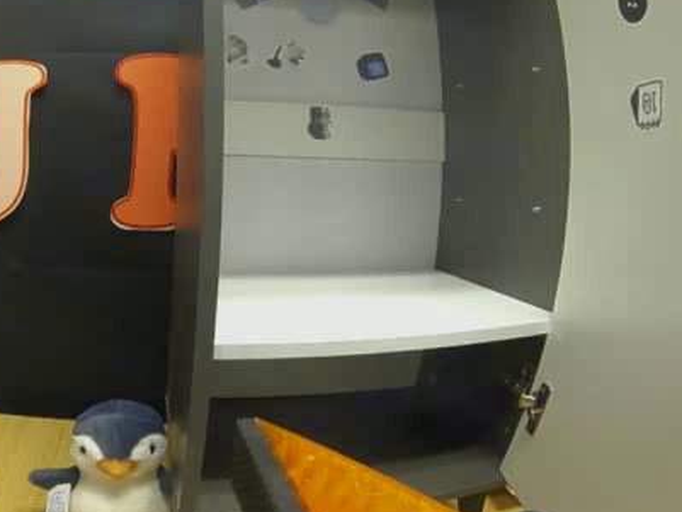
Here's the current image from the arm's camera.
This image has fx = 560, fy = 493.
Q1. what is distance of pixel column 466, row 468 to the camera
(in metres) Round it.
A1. 0.59m

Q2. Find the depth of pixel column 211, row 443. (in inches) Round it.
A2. 24in

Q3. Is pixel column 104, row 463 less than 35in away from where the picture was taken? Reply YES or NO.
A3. YES

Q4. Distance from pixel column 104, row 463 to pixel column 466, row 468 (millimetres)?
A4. 400mm

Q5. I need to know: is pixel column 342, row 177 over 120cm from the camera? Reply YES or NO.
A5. NO

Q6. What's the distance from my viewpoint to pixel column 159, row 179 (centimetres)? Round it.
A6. 80cm

